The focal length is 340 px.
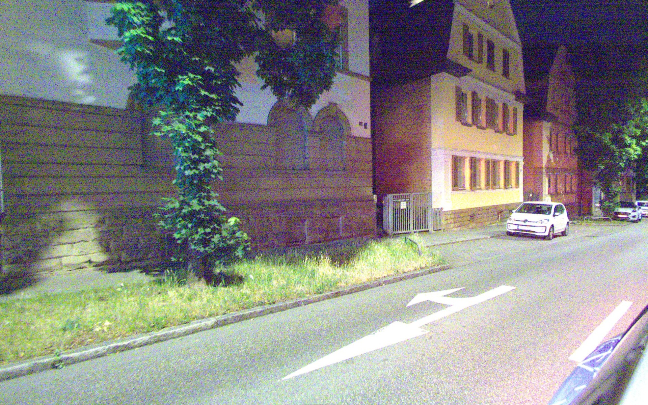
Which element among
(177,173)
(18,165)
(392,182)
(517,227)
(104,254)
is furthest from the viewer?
(392,182)

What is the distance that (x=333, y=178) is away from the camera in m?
10.3

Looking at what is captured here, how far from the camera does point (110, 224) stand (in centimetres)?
649

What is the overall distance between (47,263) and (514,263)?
9.72 meters

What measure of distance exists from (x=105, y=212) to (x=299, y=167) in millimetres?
4920

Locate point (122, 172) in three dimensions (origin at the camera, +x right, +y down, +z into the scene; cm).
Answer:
(-390, -49, 664)

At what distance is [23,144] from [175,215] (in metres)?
3.25

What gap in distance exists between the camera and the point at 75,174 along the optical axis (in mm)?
6159

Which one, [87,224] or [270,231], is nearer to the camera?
[87,224]

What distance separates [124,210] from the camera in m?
6.68

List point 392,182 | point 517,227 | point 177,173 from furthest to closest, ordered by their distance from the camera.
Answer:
point 392,182
point 517,227
point 177,173

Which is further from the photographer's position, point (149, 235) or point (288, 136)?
point (288, 136)

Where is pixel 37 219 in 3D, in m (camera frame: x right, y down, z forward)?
(-4.87, 0.35, 5.78)

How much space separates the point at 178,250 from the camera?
4965mm

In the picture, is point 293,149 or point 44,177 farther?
point 293,149

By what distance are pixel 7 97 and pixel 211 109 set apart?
3.69 m

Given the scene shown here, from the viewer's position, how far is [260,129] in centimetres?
865

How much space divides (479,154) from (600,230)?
293 inches

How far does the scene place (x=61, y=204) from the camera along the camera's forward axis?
19.8 ft

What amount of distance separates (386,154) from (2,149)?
47.4ft

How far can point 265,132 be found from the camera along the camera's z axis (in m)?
8.73

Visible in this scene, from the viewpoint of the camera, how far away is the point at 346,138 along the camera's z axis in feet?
35.1

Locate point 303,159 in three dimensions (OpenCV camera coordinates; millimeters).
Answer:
(-480, -1085, 9747)
